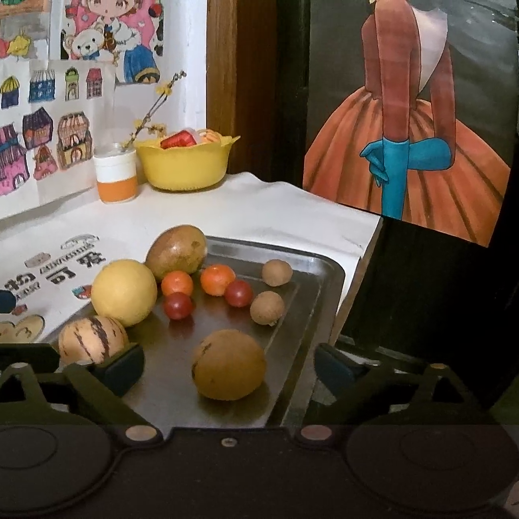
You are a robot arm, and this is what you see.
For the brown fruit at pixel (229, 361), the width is 1.7 inches.
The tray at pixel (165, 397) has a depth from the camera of 7.3 inches.
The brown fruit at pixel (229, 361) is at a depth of 6.6 inches.
